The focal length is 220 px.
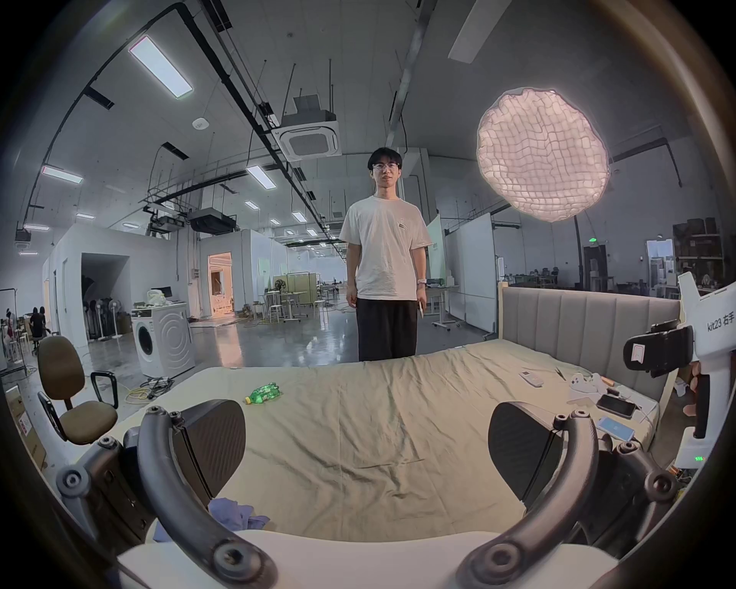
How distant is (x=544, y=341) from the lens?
0.913 m

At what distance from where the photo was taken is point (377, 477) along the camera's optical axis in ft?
1.329

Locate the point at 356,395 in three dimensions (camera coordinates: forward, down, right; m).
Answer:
(0.845, 0.413, -0.049)

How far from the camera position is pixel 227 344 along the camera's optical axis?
355.7 centimetres

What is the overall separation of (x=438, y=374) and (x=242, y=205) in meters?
8.420

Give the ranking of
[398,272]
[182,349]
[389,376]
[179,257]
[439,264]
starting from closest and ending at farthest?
[389,376]
[398,272]
[182,349]
[439,264]
[179,257]

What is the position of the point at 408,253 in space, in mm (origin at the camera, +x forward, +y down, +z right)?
(1297, -257, 240)

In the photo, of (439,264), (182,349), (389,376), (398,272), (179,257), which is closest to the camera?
(389,376)

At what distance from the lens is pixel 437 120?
4.456m

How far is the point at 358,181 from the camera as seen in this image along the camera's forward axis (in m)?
7.398

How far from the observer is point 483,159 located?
1.120 metres

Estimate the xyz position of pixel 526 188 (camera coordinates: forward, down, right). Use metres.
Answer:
(1.047, -0.683, 1.004)

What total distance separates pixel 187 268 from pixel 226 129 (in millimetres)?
4593

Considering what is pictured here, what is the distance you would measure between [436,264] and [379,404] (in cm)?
413.0

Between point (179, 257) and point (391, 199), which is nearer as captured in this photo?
point (391, 199)

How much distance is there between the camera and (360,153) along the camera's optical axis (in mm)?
6173

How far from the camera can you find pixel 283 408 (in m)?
0.736

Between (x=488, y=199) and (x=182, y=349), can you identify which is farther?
(x=488, y=199)

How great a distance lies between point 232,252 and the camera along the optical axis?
6.547 metres

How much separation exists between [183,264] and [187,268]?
23.9cm

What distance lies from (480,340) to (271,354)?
3102 mm

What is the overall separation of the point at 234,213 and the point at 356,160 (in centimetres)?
468.9
